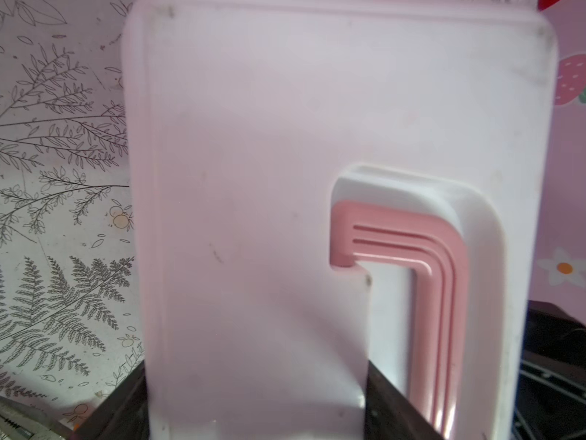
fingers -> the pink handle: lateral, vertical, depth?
Right: 0.052 m; up: 0.048 m; forward: 0.009 m.

